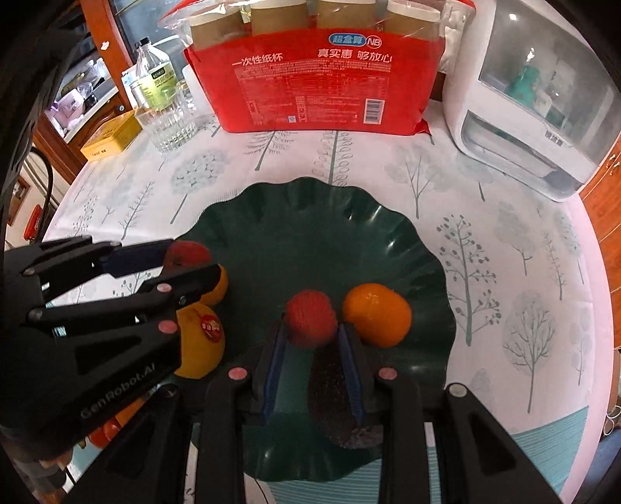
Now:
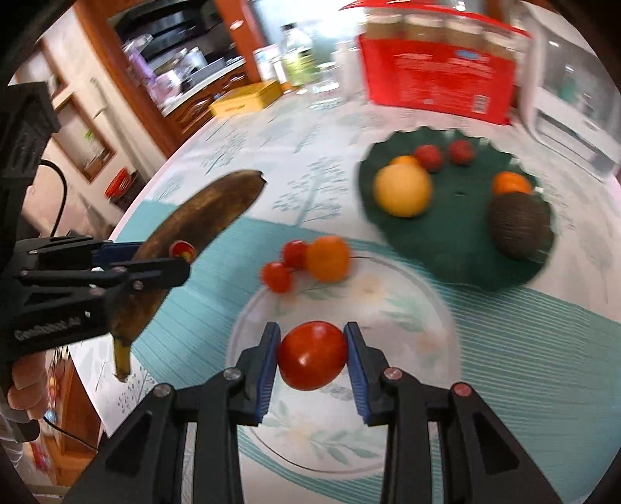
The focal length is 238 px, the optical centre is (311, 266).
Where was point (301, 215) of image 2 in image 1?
hidden
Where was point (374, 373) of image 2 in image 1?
on the gripper
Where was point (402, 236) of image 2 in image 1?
hidden
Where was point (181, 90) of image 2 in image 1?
[84, 109]
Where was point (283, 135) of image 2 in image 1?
[120, 204]
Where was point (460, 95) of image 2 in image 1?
[340, 104]
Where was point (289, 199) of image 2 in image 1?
hidden
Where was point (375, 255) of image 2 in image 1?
hidden
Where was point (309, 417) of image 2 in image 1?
out of view
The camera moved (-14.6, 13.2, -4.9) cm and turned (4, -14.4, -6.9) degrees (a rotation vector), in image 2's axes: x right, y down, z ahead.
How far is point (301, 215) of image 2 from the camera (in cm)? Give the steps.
Same point in image 1: hidden, so can't triangulate
Depth by eye ≈ 26.3 cm
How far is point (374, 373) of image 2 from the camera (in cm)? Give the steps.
Same point in image 1: it moves with the camera, so can't triangulate
Depth by eye ≈ 8.0 cm
